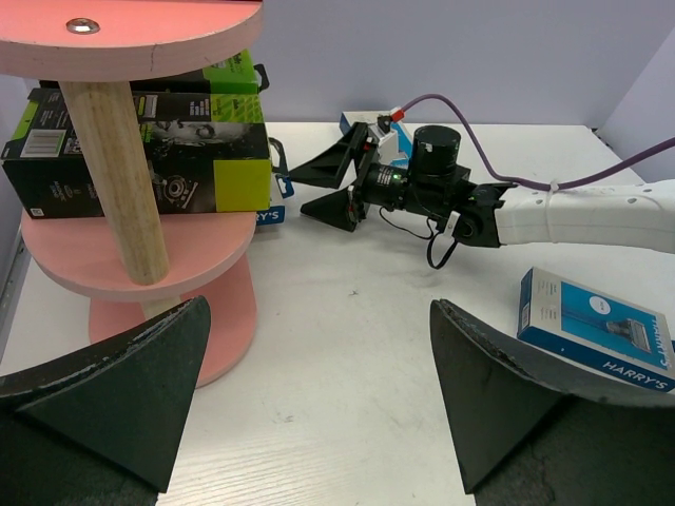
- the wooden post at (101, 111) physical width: 0.03 metres.
